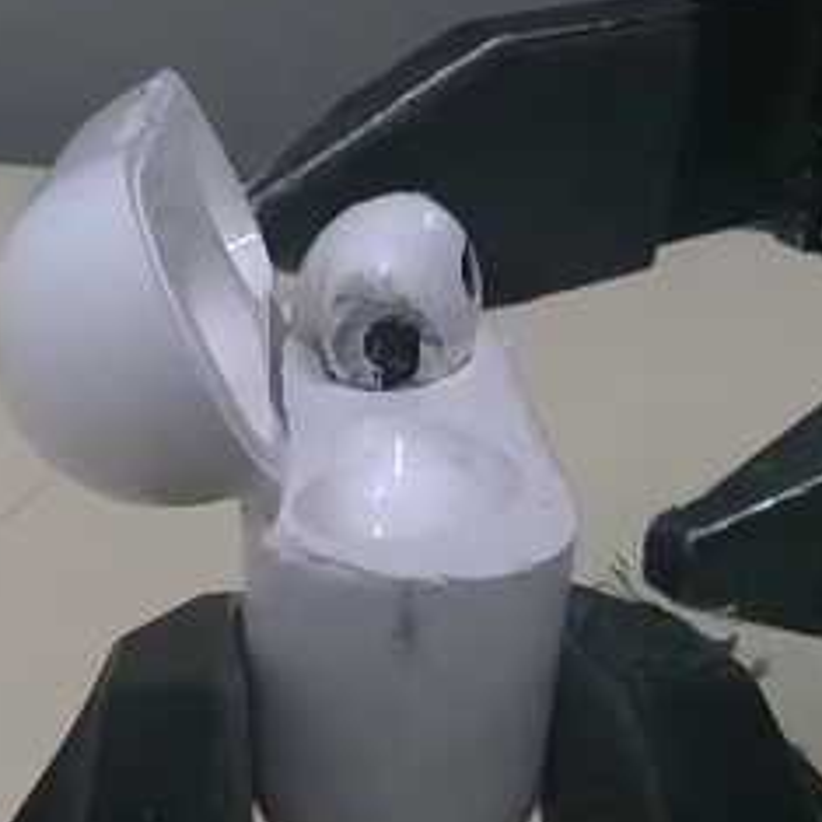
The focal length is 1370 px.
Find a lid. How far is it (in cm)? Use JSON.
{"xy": [120, 288], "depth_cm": 7.7}
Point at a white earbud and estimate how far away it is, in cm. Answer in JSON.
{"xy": [379, 295], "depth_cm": 8.4}
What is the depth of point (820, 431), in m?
0.09
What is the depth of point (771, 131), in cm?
13.3
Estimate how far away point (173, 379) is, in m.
0.08
